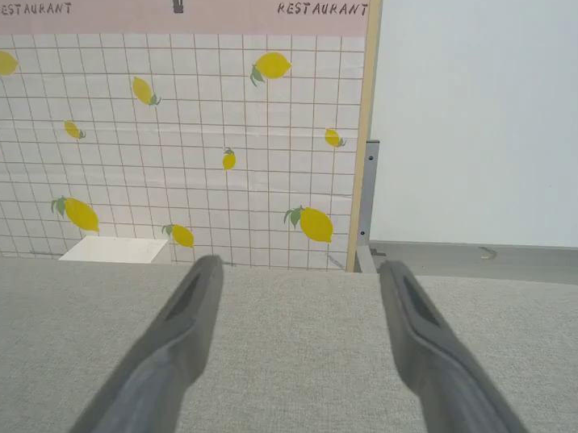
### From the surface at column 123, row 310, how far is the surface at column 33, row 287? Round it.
about 12 centimeters

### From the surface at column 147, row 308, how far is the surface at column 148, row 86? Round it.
about 63 centimeters

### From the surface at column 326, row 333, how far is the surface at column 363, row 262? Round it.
about 72 centimeters

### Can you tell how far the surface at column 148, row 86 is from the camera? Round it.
about 87 centimeters

